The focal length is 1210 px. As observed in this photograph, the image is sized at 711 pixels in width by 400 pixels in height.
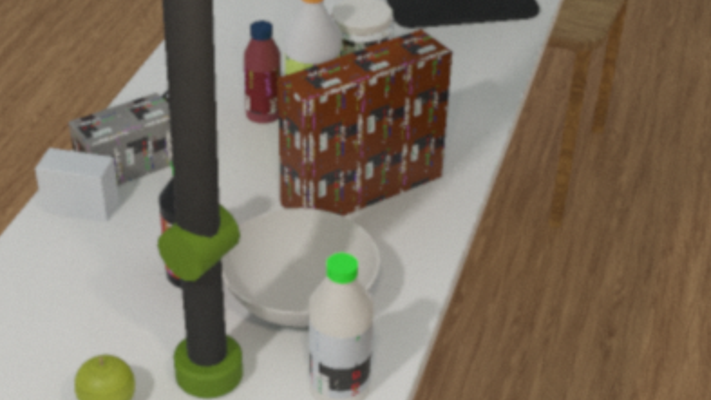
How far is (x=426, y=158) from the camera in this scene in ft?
4.880

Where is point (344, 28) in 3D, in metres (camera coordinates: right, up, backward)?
(-0.014, 0.218, -1.549)

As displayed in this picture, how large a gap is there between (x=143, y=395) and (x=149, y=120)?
1.318 feet

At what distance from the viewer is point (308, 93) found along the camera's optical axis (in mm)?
1338

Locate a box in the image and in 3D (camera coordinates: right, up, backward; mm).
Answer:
[78, 185], at (-327, 18, -1412)

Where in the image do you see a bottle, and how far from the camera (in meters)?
[261,73], 1.562 meters

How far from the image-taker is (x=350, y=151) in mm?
1404

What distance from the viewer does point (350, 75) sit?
1.368 meters

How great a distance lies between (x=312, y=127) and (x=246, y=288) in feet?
0.633

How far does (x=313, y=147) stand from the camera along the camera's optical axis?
136.7 centimetres

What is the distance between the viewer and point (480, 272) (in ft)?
8.228

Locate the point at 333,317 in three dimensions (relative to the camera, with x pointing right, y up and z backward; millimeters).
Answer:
(-21, -111, -1143)

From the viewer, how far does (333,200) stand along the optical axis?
4.700 feet

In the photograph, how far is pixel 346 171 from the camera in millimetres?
1418
